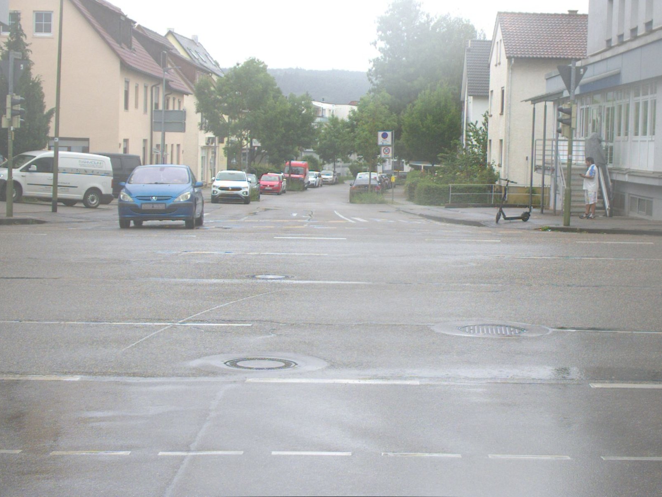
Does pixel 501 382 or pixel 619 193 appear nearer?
pixel 501 382

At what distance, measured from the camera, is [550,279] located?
2107 centimetres

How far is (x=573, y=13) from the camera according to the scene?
255 feet

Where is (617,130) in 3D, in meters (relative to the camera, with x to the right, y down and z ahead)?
(9.64, -3.94, 47.69)

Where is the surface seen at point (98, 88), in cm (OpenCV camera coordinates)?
(-1080, -735, 6574)

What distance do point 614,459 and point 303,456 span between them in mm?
2011

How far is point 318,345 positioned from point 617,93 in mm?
35472

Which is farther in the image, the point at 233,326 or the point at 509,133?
the point at 509,133

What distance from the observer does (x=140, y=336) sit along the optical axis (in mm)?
14883

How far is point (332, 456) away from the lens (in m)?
9.04

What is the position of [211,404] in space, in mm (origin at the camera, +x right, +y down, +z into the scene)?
(-948, 1229, 11222)

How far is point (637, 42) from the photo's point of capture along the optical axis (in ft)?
146

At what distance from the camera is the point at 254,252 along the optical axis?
968 inches

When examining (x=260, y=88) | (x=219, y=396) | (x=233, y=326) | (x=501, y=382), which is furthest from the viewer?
(x=260, y=88)

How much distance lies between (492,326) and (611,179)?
955 inches

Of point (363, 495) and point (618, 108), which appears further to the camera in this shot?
point (618, 108)

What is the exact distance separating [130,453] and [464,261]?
14.9 metres

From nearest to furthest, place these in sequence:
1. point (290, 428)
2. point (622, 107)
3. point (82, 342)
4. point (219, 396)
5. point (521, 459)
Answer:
point (521, 459) < point (290, 428) < point (219, 396) < point (82, 342) < point (622, 107)

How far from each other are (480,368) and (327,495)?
567 cm

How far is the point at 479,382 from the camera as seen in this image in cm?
1254

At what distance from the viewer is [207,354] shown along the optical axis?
13.9 meters

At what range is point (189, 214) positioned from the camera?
32069 mm

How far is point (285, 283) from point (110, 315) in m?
3.88
